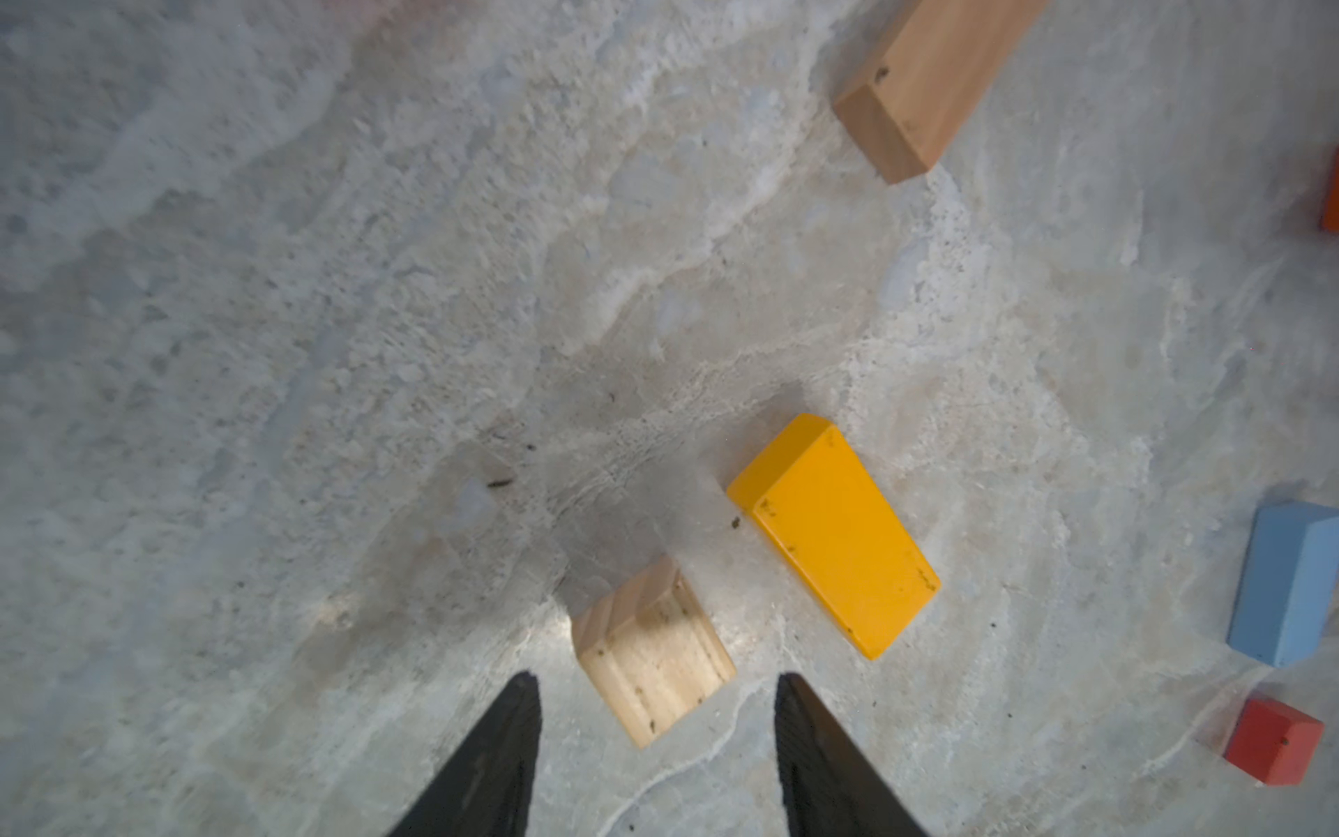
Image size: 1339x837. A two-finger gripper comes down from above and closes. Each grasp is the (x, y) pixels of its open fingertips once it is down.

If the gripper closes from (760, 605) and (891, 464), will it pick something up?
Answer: Yes

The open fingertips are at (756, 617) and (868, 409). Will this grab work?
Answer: Yes

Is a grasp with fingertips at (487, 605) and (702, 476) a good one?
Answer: No

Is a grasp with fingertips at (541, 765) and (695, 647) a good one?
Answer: No

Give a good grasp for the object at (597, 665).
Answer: [[559, 704], [734, 575]]

